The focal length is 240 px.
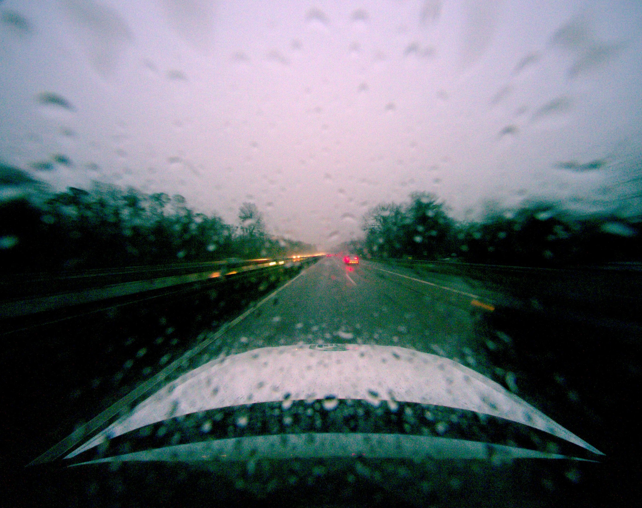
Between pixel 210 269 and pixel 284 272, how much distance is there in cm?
1022

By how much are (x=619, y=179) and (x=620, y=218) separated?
2529mm

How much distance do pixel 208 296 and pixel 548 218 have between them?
24.2 metres

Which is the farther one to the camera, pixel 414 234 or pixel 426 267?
pixel 414 234

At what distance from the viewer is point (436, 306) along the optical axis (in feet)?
22.3

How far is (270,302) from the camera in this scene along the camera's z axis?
295 inches

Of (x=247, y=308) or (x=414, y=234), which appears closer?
(x=247, y=308)

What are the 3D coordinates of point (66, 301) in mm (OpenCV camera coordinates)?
(-3502, 650, 3241)

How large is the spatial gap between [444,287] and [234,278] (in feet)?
29.6

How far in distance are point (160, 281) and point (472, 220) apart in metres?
34.7

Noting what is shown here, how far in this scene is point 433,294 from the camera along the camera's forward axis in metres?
9.12

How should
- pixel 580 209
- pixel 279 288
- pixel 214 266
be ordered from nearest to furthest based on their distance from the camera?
1. pixel 214 266
2. pixel 279 288
3. pixel 580 209

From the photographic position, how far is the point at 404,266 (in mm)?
30633

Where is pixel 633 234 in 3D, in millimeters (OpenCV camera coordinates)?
(17375, -1036, 13556)

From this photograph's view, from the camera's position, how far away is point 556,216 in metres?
18.5

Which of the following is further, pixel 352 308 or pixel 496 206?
pixel 496 206

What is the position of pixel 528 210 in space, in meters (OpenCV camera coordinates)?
(18.34, -3.73, 21.70)

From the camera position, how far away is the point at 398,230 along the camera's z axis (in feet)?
196

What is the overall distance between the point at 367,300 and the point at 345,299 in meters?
0.79

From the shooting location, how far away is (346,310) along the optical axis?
21.4ft

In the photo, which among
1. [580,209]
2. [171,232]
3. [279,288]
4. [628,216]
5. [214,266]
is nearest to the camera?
[214,266]

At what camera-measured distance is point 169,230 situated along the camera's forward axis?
2133 inches

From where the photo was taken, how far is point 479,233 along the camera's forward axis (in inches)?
1141
